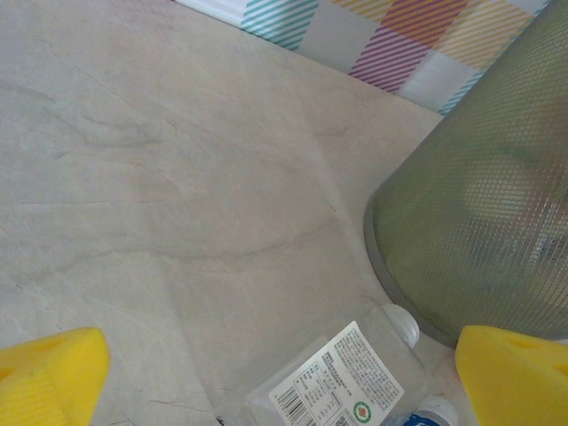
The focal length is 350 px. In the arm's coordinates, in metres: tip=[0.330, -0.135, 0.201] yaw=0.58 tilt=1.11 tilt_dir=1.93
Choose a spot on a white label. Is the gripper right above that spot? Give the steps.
White label: pixel (343, 386)
Going straight down, the gripper lands at: (172, 410)
Gap right in the picture: about 0.100 m
Gap up in the picture: about 0.012 m
Picture right, in the arm's axes = (cos(yaw), sin(yaw)) = (cos(0.58), sin(0.58)) = (0.836, 0.548)
Picture up, in the arm's axes = (-sin(yaw), cos(yaw)) = (-0.548, 0.836)
Move = gap right * picture right + gap up * picture up = 0.100 * (0.836, 0.548) + 0.012 * (-0.548, 0.836) = (0.077, 0.065) m
Goal = tip + move = (0.330, -0.135) + (0.077, 0.065) = (0.407, -0.070) m
Length of the move = sqrt(0.077^2 + 0.065^2) = 0.101 m
Lined up (within 0.02 m)? 0.101 >= 0.02, so no
